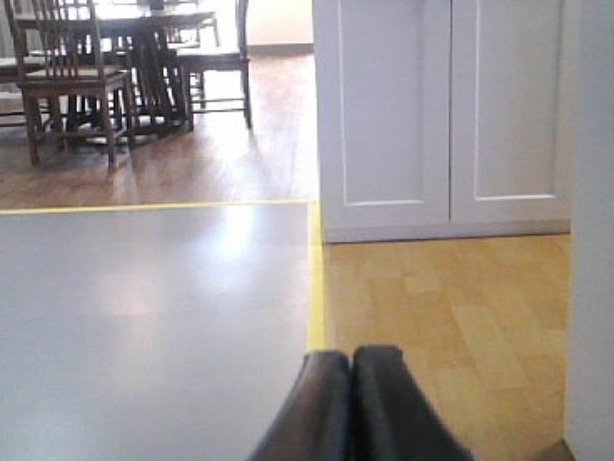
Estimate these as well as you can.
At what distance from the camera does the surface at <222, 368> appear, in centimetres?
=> 205.5 centimetres
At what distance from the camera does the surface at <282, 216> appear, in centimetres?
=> 316.2 centimetres
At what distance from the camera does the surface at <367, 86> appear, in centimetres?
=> 246.0 centimetres
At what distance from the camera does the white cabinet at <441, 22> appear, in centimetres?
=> 238.0 centimetres
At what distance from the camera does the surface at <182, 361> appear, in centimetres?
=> 211.3 centimetres
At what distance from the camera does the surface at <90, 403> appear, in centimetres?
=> 195.1 centimetres
